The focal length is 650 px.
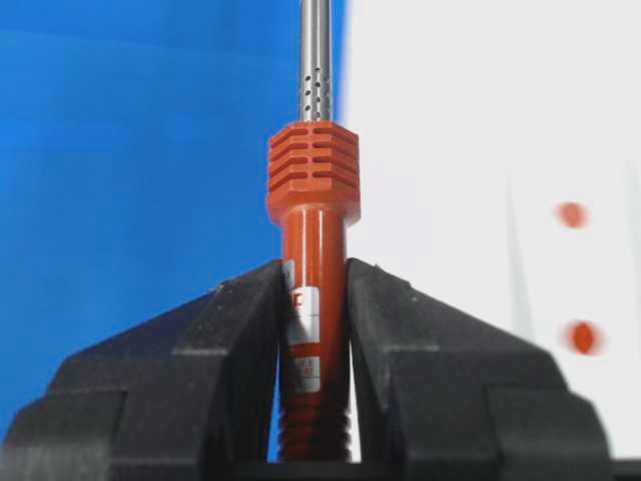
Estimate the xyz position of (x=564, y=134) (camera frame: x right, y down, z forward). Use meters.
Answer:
(0.138, -0.064, 0.363)

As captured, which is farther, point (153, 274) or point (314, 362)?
point (153, 274)

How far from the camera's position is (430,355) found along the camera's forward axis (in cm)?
8.3

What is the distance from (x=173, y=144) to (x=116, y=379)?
0.293 m

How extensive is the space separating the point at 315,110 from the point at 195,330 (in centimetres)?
8.3

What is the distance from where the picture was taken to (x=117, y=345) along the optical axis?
8.7cm

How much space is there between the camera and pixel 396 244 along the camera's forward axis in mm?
334

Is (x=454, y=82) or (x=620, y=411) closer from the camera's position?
(x=620, y=411)

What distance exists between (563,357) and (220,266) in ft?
0.549

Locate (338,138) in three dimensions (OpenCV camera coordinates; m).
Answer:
(0.005, -0.027, 0.157)

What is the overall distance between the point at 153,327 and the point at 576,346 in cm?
24.9

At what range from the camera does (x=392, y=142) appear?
0.365 m

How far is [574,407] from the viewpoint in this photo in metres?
0.073

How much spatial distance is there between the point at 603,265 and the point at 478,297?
0.210ft

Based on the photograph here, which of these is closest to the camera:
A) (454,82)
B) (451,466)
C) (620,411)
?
(451,466)

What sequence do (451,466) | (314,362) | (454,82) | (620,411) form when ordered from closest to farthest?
1. (451,466)
2. (314,362)
3. (620,411)
4. (454,82)

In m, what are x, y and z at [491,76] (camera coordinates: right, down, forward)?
(0.104, -0.103, 0.387)

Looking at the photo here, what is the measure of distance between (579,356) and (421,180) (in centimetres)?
12.0

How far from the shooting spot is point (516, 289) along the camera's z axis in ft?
1.028

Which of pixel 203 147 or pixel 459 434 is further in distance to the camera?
pixel 203 147

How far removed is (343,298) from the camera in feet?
0.494

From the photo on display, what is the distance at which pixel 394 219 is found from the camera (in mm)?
341

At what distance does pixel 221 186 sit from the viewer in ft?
1.134
